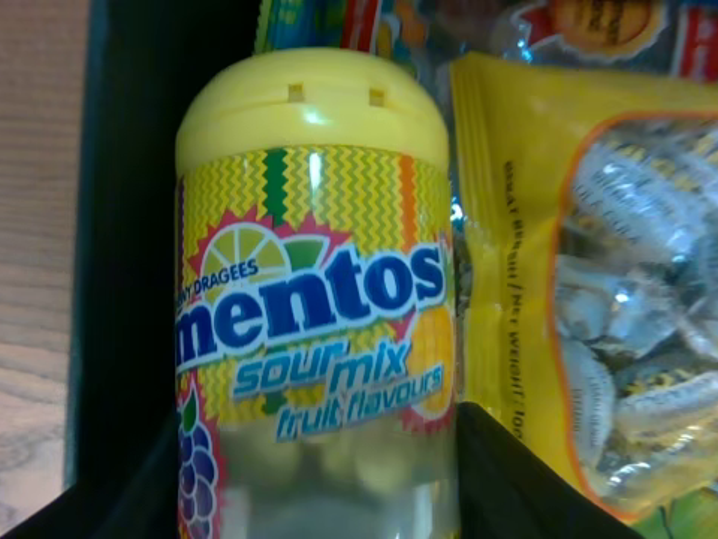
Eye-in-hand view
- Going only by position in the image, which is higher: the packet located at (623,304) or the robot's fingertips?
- The packet located at (623,304).
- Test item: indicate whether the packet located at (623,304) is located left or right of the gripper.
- Right.
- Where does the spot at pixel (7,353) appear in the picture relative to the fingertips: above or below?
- Above.
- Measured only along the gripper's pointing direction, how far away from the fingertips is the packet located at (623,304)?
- 1.3 inches.
